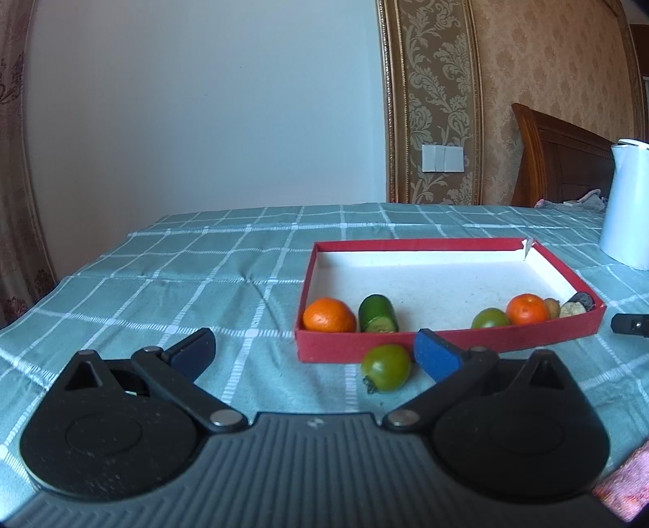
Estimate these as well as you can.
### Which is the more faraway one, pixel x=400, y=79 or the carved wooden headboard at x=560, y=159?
The carved wooden headboard at x=560, y=159.

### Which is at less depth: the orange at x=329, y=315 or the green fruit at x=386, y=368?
The green fruit.

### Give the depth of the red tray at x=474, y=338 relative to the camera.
206 millimeters.

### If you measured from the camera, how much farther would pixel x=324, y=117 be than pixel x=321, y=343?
614 millimeters.

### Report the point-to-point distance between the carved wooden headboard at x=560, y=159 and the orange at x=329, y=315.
1398 millimeters.

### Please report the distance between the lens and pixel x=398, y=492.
39 millimeters.

